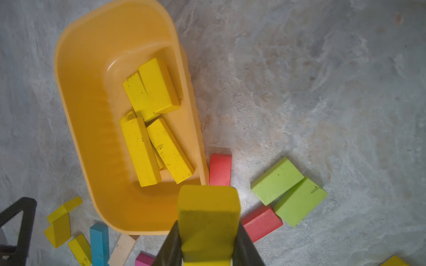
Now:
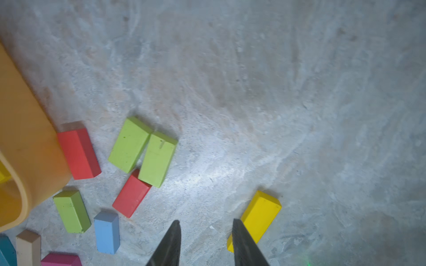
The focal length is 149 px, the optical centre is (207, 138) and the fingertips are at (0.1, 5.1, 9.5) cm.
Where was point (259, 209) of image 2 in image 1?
out of view
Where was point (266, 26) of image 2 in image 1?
out of view
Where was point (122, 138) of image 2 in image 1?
[276, 175]
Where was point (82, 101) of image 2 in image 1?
[239, 132]
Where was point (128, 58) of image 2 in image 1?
[300, 109]
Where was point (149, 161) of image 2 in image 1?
[294, 201]
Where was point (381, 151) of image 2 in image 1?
out of view
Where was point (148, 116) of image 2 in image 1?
[299, 159]
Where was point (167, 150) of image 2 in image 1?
[318, 196]
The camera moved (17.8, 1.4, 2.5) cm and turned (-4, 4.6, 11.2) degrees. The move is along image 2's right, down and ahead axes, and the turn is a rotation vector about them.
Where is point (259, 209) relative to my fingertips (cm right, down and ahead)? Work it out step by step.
Match in image 1: out of view, so can't triangulate
Depth by eye ≈ 18.2 cm
Right of the camera ≈ 6.3 cm
Down from the camera ≈ 8.1 cm
Offset = (right, down, depth) − fingertips = (6.3, 8.1, 18.2) − (0.1, 5.1, 9.5) = (6.2, 3.0, 8.7) cm
Between the fingers? no
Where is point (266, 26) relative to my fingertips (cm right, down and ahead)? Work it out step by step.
Match in image 1: out of view, so can't triangulate
Depth by eye ≈ 14.4 cm
Right of the camera ≈ 5.7 cm
Down from the camera ≈ -10.1 cm
Offset = (right, down, depth) − fingertips = (5.7, -10.1, 14.4) − (0.1, 5.1, 9.5) = (5.6, -15.2, 4.9) cm
Between the fingers? no
